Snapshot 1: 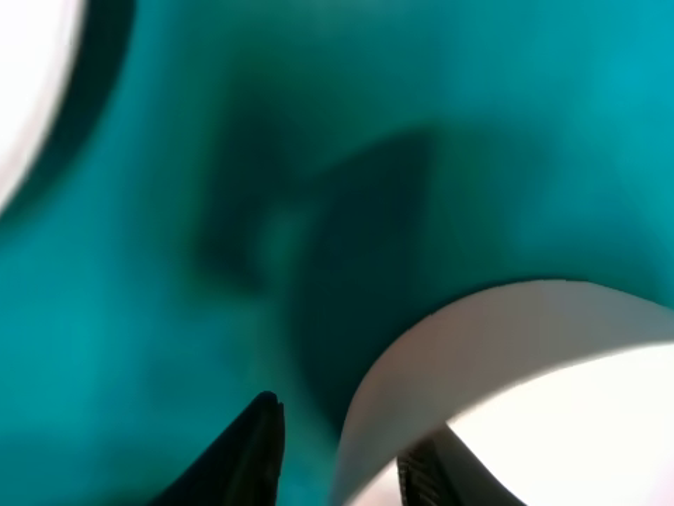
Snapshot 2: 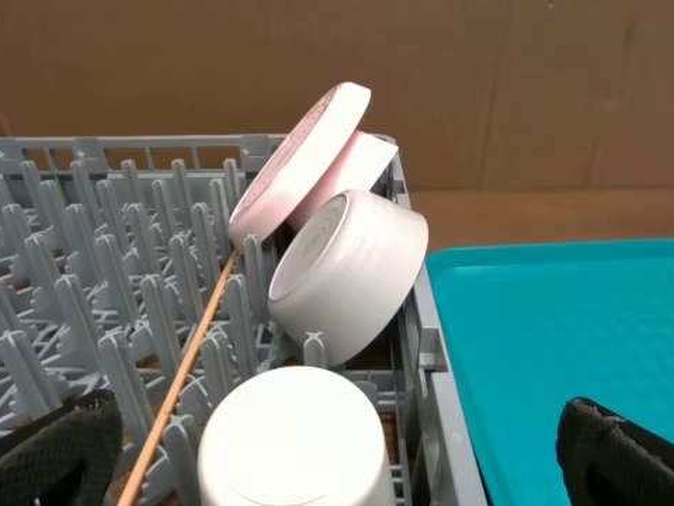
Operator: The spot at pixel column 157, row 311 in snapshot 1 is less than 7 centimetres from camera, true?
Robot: No.
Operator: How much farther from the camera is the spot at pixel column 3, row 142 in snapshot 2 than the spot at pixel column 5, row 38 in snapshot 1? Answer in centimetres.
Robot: 41.9 centimetres.
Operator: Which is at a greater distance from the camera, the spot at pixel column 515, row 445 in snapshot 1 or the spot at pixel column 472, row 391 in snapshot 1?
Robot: The spot at pixel column 515, row 445 in snapshot 1.
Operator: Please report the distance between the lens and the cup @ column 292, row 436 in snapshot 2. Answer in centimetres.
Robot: 13.9 centimetres.
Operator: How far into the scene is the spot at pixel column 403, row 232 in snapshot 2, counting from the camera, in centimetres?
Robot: 25.6 centimetres.
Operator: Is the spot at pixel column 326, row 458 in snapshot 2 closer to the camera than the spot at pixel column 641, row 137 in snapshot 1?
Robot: No.
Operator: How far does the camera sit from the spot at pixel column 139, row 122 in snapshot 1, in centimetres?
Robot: 9.8 centimetres.
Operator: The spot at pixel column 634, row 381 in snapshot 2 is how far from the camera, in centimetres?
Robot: 30.8 centimetres.
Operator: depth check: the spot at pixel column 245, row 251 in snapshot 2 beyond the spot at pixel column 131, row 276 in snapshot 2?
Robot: No.
